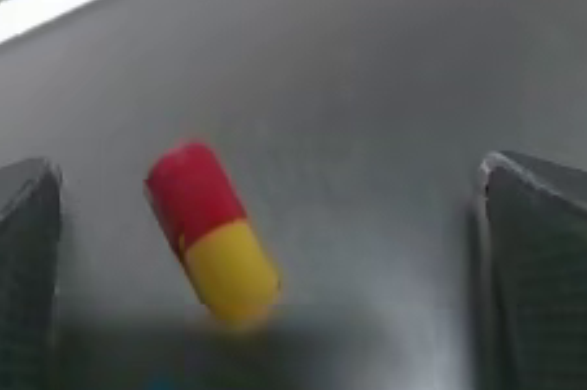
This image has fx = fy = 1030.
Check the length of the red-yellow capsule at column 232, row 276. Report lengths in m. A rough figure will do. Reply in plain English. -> Probably 0.02 m.
